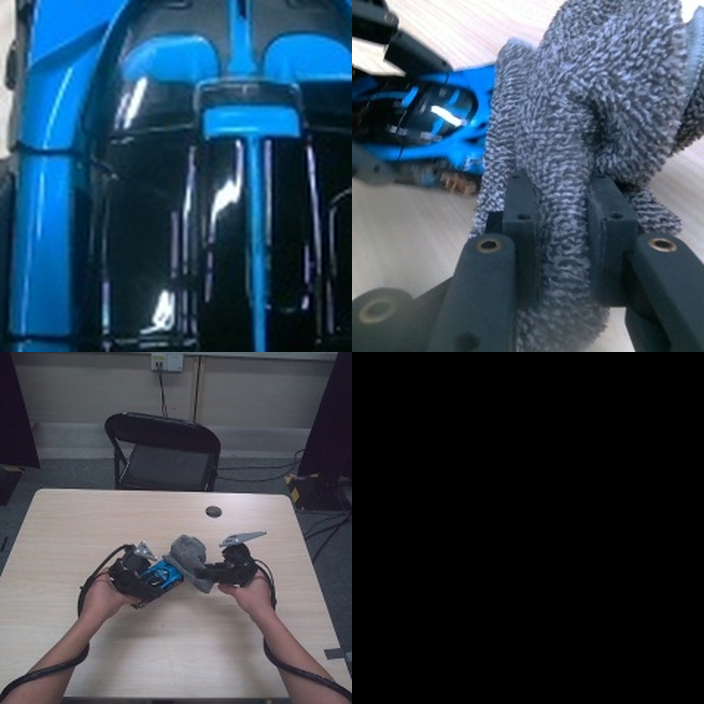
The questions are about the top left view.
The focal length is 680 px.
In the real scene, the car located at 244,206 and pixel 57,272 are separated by 24 millimetres, point to point.
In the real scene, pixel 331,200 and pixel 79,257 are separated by 30 millimetres, point to point.
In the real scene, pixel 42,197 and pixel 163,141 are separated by 16 millimetres, point to point.
